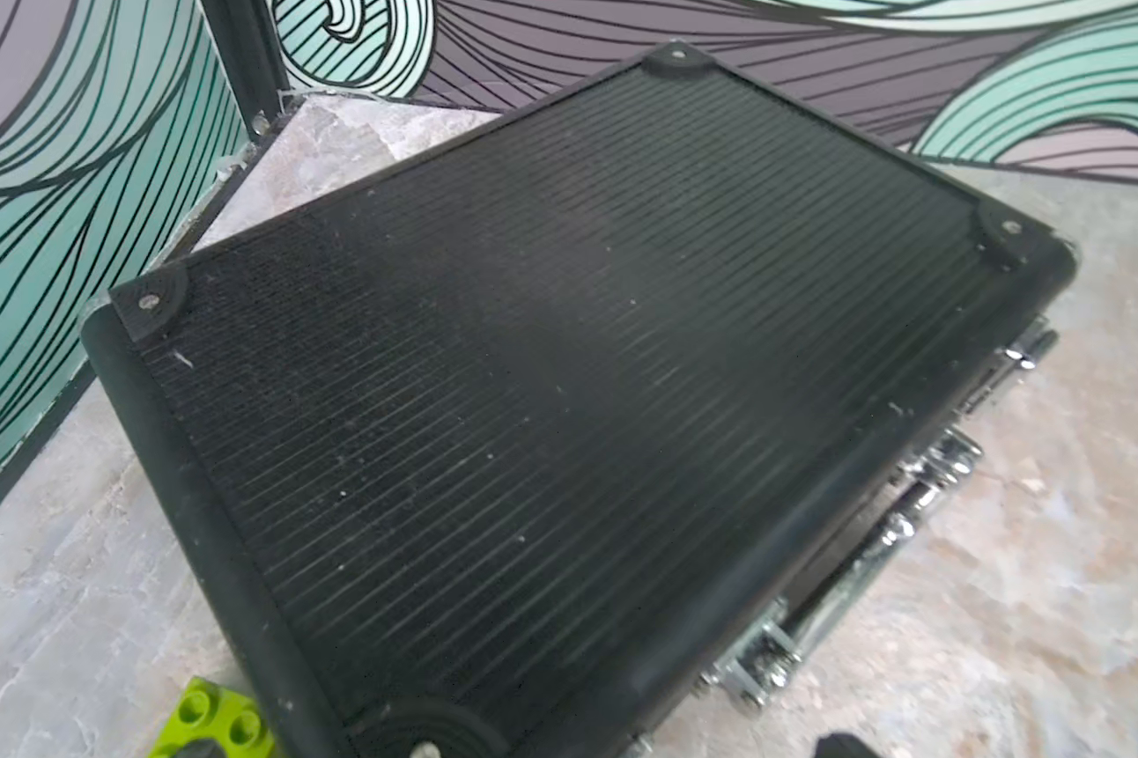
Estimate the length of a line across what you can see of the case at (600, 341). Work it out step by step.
Physical size ≈ 21.8 cm
Endpoints: (494, 120), (771, 693)
Size in pixels = √((771 − 494)² + (693 − 120)²) = 636 px
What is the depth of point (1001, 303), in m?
0.194
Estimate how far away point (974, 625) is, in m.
0.198
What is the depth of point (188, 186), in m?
0.385
